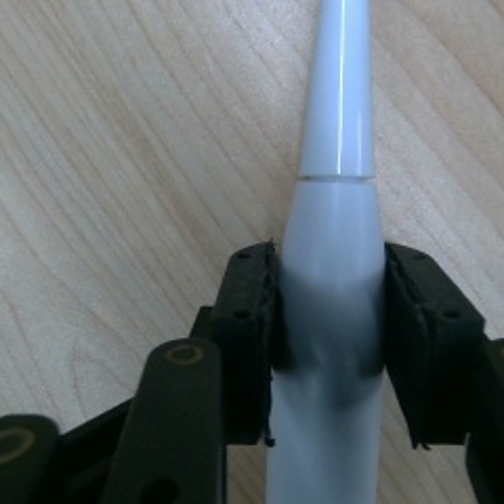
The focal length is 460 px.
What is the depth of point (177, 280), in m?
0.111
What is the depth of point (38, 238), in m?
0.109
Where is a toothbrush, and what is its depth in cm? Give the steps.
Location: (328, 372)
Edge pixels: (282, 249), (383, 255)
Size in the image = √((383 − 282)² + (255 − 249)²) = 101 px
True size ≈ 1.9 cm
Distance = focal length × true size / size in the image = 460 × 1.9 / 101 = 8.7 cm
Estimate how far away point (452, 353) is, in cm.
7.0
